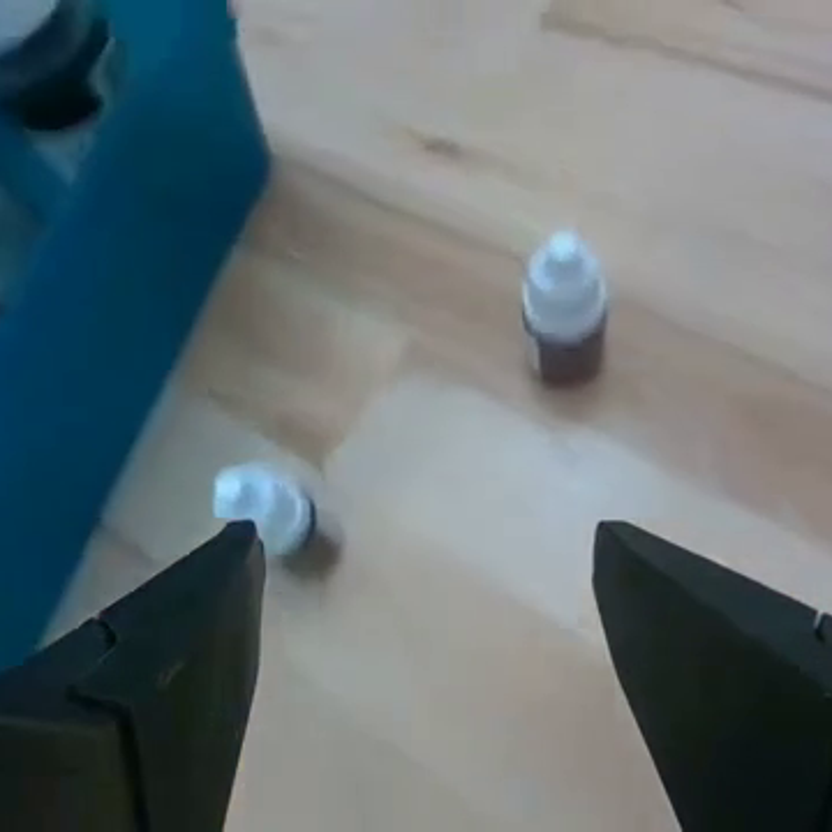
If this photo were printed as a transparency, would the small brown bottle at <565, 299> appear on the left or right when viewed face-down?
left
If the small brown bottle at <565, 299> were shoved to the right across the picture, would it head toward the edge or the middle?
the edge
